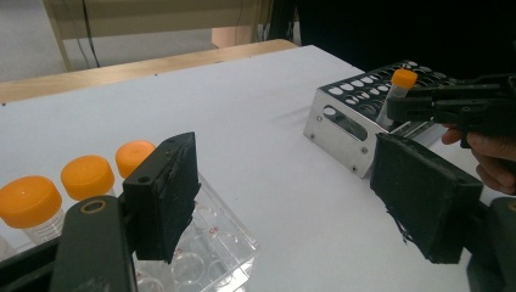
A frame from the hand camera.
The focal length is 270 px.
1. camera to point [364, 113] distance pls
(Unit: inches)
~11.6in
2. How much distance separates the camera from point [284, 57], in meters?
~0.572m
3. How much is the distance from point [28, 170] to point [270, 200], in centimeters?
~24.8cm
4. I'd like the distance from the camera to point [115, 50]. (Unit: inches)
~78.1in
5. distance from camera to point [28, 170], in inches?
~10.4in
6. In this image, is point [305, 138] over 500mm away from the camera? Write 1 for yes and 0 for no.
0
